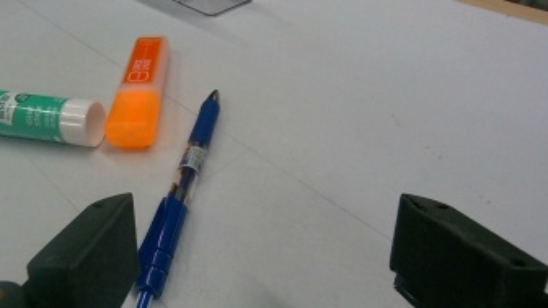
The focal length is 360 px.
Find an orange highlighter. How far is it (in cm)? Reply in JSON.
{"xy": [131, 126], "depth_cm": 18.9}
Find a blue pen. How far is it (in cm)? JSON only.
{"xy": [160, 243], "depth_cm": 15.1}
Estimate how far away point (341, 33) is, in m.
0.294
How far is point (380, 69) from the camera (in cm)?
25.9
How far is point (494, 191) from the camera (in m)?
0.184
